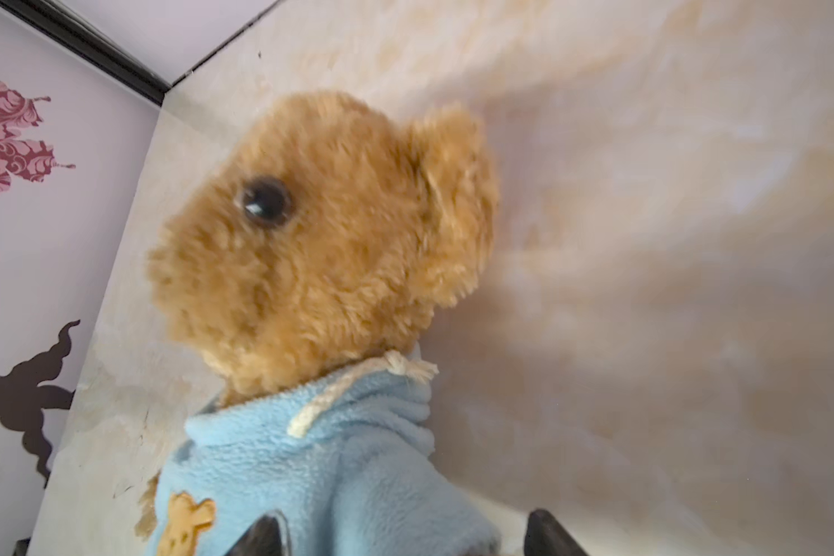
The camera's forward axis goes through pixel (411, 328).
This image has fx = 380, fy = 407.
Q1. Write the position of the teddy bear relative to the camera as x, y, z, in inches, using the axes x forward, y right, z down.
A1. 5.3, -1.3, -0.7

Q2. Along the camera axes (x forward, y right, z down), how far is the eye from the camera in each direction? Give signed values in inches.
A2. 5.1, -1.8, -1.5

